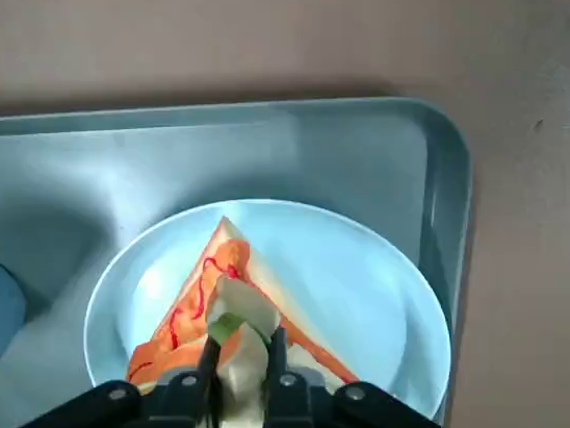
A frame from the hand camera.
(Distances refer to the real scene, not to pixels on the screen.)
Prompt: Judging from the image, how far is the spot at (356,266) from the spot at (506,56)? Reply in plain English.
Response: roughly 0.114 m

Prompt: Judging from the image, how far is the spot at (353,184) from the spot at (58,85)? Reply in plain English.
Response: roughly 0.149 m

Prompt: Judging from the image, how far is the spot at (67,368) from the spot at (4,134)? Reply in plain English.
Response: roughly 0.145 m

Prompt: The spot at (67,368) vs the spot at (58,85): is the first one nearer the camera? (yes/no)
Response: no

